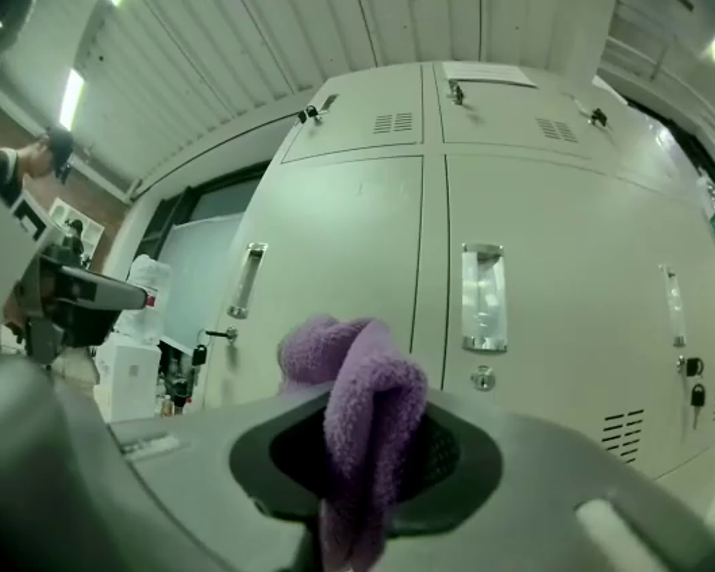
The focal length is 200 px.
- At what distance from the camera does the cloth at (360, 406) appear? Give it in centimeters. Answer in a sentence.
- The depth of the cloth at (360, 406) is 6.5 centimeters.
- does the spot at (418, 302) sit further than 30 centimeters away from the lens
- no
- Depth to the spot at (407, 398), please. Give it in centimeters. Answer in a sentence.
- The spot at (407, 398) lies at roughly 6.8 centimeters from the camera.
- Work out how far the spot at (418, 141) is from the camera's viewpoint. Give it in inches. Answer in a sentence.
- The spot at (418, 141) appears at a camera distance of 10.4 inches.
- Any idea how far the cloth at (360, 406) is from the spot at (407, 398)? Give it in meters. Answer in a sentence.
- The actual distance between the cloth at (360, 406) and the spot at (407, 398) is close to 0.017 meters.
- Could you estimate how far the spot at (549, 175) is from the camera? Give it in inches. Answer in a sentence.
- From the viewpoint of this photo, the spot at (549, 175) is 7.3 inches away.
